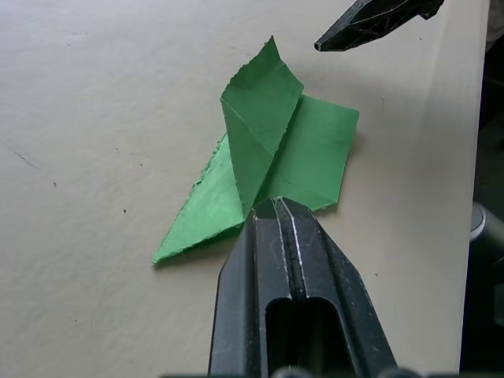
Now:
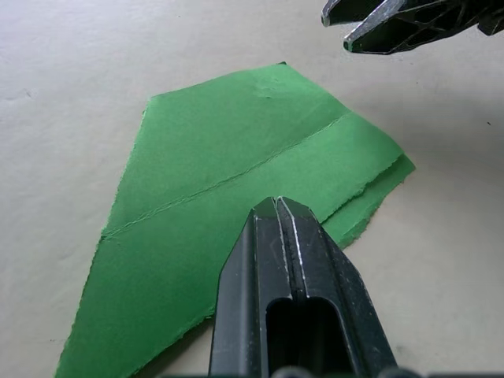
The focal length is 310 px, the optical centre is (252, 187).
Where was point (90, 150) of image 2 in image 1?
[117, 74]
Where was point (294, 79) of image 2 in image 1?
[254, 54]
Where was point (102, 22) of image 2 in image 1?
out of view
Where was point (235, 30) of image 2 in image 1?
[221, 17]
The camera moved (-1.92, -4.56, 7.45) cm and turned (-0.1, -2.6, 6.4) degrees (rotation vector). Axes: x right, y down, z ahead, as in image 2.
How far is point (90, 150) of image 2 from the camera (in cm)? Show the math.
In image 1: (117, 74)
Lens distortion: small
Without the rotation = (117, 74) rotated by (0.1, 2.6, -6.4) degrees = (122, 90)
Shift in y = 90 - 150 = -60 px
Pixels from centre = 90 - 187 = -97 px
Depth = (focal length * move down - pixels from centre * move ahead) / shift = (310 * (-4.56) - (-97) * 7.45) / (-60) = (-1413.6 - (-722.65)) / (-60) = -690.95 / (-60) = 11.5 cm
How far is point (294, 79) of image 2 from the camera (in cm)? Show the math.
In image 1: (254, 54)
Lens distortion: small
Without the rotation = (254, 54) rotated by (0.1, 2.6, -6.4) degrees = (253, 53)
Shift in x = 253 - 294 = -41 px
Pixels from centre = 253 - 252 = 1 px
Depth = (focal length * move right - pixels from centre * move ahead) / shift = (310 * (-1.92) - 1 * 7.45) / (-41) = (-595.2 - 7.45) / (-41) = -602.65 / (-41) = 14.7 cm
